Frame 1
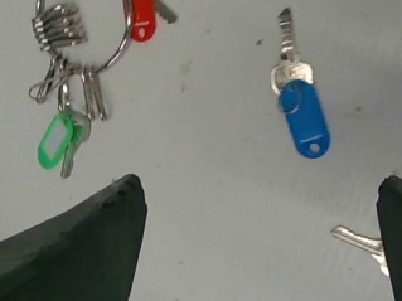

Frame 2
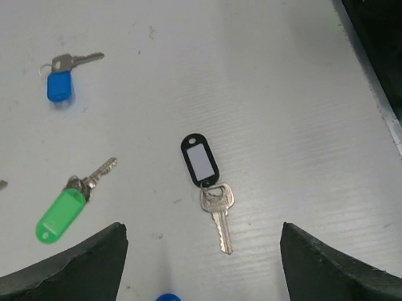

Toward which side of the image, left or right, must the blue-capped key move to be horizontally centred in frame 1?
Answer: left
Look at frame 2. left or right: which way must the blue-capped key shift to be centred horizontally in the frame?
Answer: right
